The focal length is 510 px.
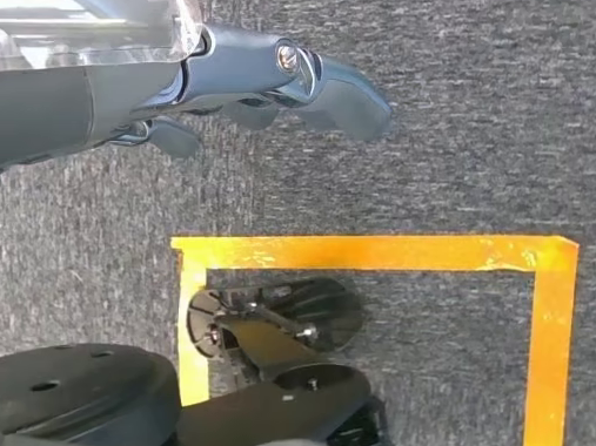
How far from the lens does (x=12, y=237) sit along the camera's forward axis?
0.627 m

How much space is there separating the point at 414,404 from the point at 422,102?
33.6 cm

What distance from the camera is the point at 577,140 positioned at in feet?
1.811

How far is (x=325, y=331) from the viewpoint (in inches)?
22.41

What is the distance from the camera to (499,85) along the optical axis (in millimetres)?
557

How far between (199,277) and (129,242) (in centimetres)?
9.8

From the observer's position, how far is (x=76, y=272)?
621mm

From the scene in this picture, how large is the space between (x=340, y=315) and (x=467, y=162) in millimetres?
213

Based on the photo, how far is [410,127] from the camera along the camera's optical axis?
0.568 meters

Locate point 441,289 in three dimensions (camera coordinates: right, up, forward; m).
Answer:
(0.156, -0.074, 0.574)

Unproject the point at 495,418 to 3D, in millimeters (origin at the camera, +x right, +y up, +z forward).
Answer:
(217, -217, 573)

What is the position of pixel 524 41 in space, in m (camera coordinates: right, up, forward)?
(0.231, 0.186, 0.553)

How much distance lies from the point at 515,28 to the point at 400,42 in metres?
0.115

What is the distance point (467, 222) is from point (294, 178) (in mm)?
193

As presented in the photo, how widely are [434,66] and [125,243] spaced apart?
40.8cm

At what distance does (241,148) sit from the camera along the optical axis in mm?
591

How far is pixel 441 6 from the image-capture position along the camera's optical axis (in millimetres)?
559

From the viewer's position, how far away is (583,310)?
1.834ft
